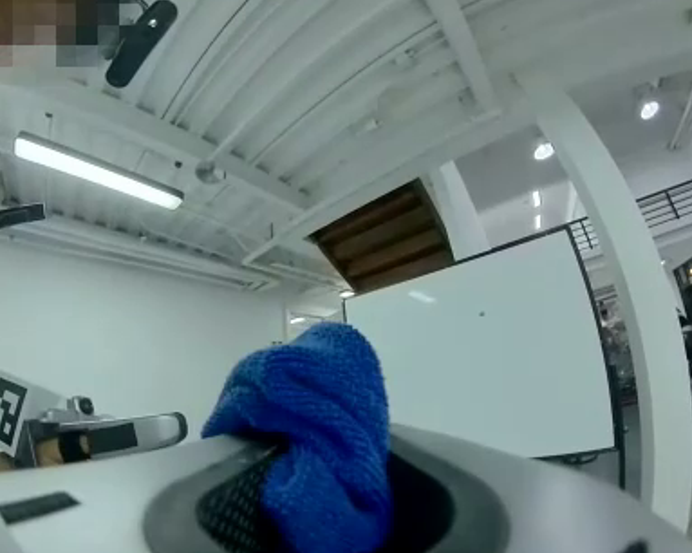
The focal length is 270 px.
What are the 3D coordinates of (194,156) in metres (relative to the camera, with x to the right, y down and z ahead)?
(-1.004, -0.814, 1.582)

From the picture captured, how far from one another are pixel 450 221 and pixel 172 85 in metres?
1.999

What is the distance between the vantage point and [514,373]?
3.289 feet

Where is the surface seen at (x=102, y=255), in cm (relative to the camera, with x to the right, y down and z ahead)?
(-254.6, -23.5, 223.2)

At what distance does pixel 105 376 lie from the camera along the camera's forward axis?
6.738ft

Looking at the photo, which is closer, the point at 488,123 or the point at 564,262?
the point at 564,262

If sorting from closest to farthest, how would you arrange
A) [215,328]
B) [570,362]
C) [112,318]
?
[570,362]
[112,318]
[215,328]

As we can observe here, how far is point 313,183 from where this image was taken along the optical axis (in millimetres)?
2331

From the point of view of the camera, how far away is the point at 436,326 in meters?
1.249

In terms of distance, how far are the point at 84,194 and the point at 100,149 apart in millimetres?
647

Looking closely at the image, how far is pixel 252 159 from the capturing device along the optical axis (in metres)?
1.936

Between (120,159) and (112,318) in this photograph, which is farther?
(112,318)

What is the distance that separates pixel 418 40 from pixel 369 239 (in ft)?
5.914

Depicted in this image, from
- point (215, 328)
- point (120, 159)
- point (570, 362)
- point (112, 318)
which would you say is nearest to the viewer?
point (570, 362)

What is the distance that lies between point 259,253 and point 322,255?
748 mm

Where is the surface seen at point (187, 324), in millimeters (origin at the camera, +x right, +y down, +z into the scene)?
(-1875, 564, 2880)

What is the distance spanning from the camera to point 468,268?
47.73 inches

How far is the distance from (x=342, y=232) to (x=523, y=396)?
2.168 metres

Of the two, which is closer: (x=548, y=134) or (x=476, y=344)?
(x=476, y=344)

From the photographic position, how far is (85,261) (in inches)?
85.73

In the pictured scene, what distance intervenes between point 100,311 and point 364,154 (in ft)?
9.861

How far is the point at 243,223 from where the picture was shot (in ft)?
8.972

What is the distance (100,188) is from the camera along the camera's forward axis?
5.790ft
